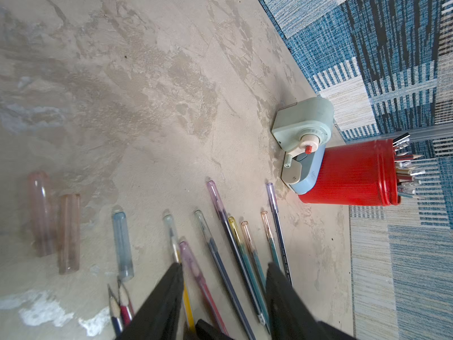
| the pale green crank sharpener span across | 9.9 cm. |
